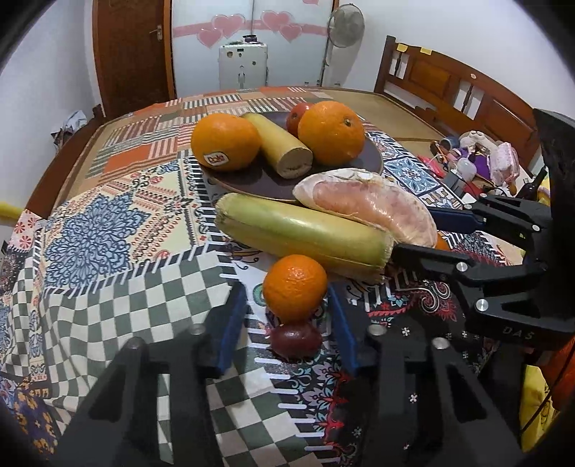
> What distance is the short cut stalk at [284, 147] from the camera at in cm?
17.8 centimeters.
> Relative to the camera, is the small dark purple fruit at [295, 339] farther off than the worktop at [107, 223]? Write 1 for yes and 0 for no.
0
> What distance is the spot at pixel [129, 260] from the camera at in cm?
14.1 centimeters.
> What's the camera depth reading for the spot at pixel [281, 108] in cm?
84.2 centimeters.
